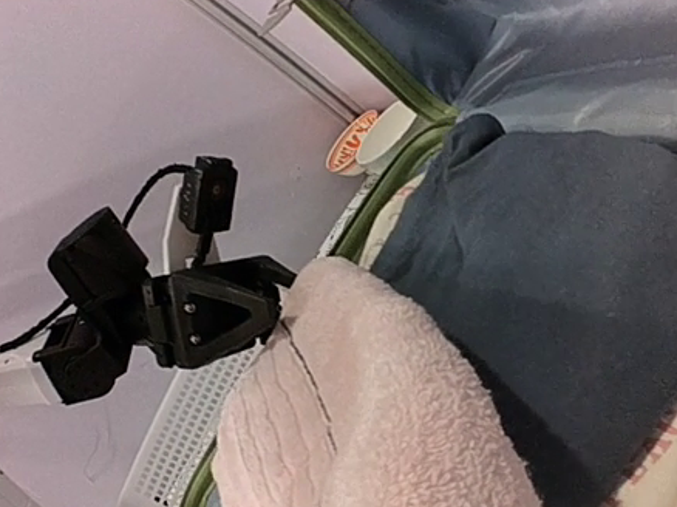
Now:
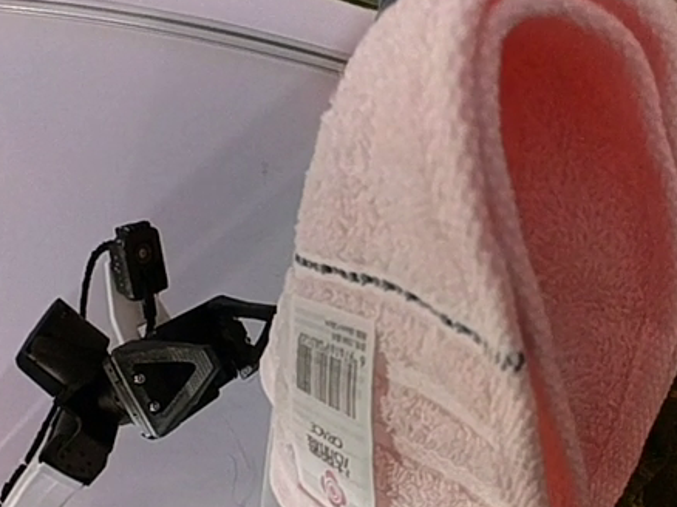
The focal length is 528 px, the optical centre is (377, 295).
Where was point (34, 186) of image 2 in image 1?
[3, 98]
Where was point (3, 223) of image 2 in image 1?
out of view
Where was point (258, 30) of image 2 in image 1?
[278, 38]
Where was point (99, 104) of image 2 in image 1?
[98, 43]
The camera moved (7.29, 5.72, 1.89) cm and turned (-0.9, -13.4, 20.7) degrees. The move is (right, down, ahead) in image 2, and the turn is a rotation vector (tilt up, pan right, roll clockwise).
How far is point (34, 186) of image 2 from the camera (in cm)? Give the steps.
Match in image 1: (3, 98)
Lens distortion: too large to triangulate
Depth ≈ 69.0 cm
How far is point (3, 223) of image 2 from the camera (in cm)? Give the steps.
Match in image 1: out of view, so can't triangulate
Depth ≈ 68.1 cm
